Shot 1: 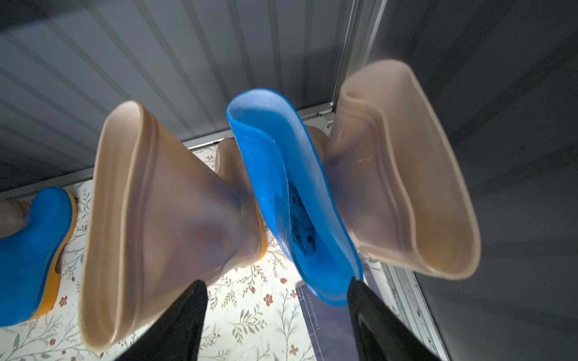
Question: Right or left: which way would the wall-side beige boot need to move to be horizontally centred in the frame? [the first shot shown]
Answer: Left

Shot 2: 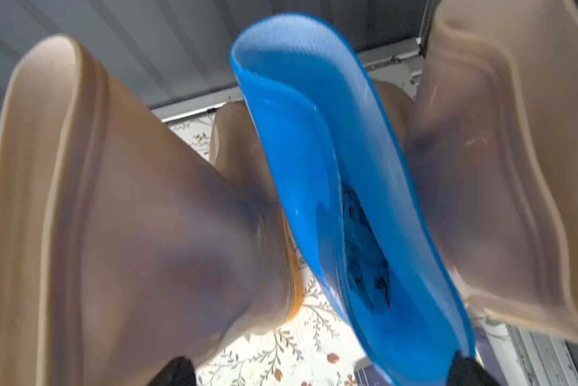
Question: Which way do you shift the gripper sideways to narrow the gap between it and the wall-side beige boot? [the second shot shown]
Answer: Right

